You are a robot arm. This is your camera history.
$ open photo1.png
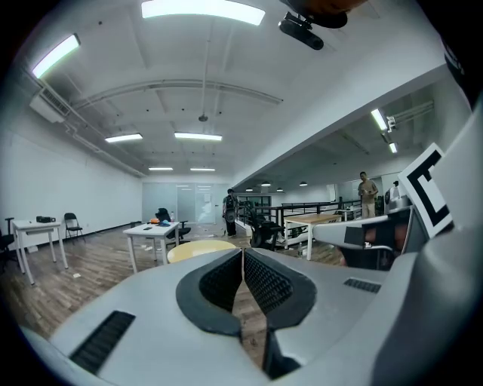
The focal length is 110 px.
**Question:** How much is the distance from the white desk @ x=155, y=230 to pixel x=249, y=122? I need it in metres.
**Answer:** 3.73 m

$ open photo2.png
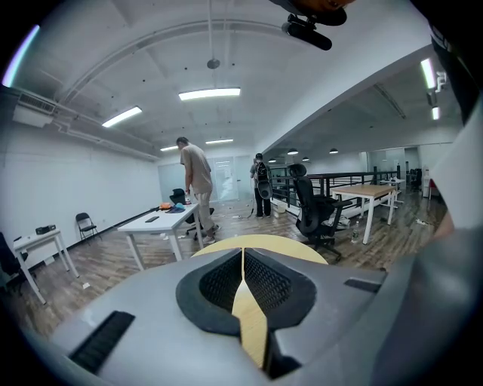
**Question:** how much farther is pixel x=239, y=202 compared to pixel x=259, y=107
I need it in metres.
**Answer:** 1.63 m

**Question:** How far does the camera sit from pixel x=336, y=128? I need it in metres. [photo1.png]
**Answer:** 1.31 m

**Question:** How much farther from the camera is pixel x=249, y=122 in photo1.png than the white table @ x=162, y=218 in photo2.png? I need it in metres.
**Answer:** 2.34 m

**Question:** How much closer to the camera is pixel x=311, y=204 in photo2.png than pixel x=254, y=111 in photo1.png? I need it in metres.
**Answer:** 1.72 m

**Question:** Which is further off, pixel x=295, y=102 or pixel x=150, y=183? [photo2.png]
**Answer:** Pixel x=150, y=183

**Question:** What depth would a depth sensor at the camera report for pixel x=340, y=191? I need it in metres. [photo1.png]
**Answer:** 5.99 m

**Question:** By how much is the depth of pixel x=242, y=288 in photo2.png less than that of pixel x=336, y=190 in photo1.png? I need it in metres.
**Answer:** 5.93 m

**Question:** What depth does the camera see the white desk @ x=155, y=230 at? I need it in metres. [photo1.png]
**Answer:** 1.32 m

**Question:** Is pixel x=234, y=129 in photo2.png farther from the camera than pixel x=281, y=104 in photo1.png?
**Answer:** Yes

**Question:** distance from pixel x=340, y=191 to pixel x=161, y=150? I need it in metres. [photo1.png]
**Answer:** 10.42 m

